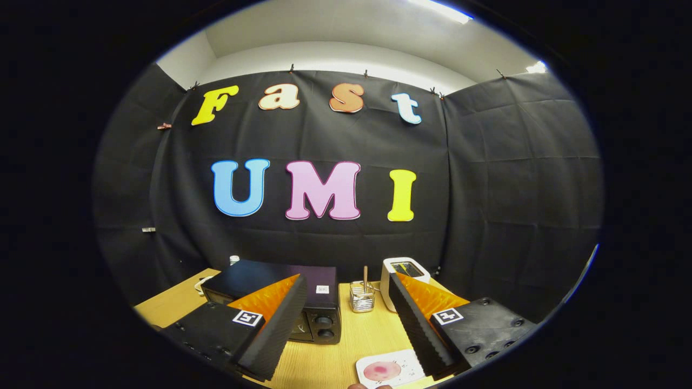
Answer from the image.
1. From the camera, how far is the black toaster oven seen at (322, 301)?
30.1 centimeters
2. Need the farther of the surface at (375, 259) and the wooden table seen at (373, 330) from the camera.
The surface at (375, 259)
3. The black toaster oven seen at (322, 301) is how far from the wooden table seen at (373, 330)?
23.8 centimeters
4. From the camera's point of view, which is nearer: the surface at (265, 279) or the surface at (383, 132)?
The surface at (265, 279)
